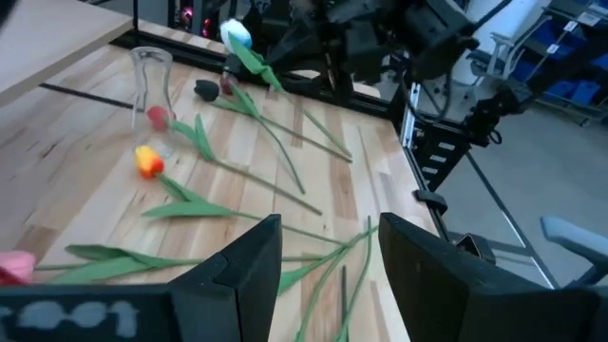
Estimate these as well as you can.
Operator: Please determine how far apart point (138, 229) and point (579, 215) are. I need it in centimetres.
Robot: Approx. 331.7 centimetres.
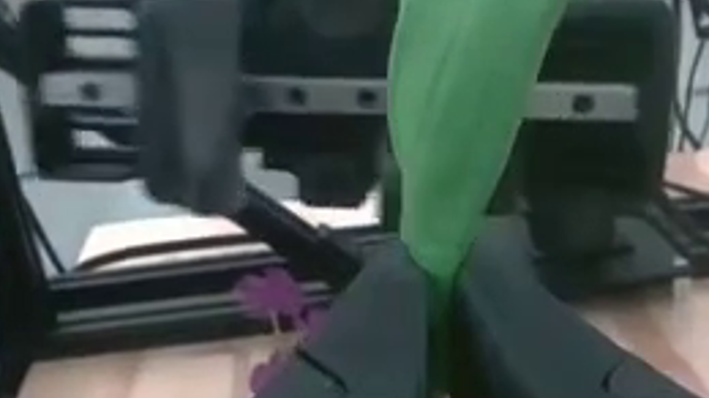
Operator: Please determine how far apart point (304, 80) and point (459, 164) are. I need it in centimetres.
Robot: Approx. 15.6 centimetres.
